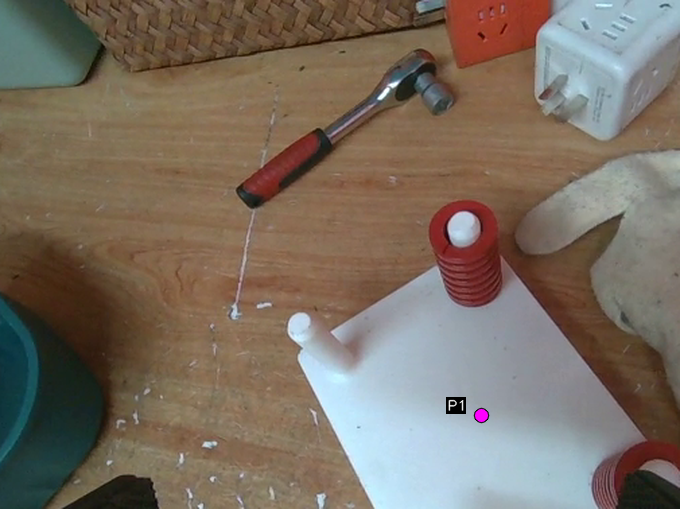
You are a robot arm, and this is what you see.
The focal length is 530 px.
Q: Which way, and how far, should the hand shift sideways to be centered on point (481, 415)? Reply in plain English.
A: That's 4.3 cm to the right.
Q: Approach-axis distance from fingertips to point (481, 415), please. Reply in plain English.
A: Around 12.9 cm forward.
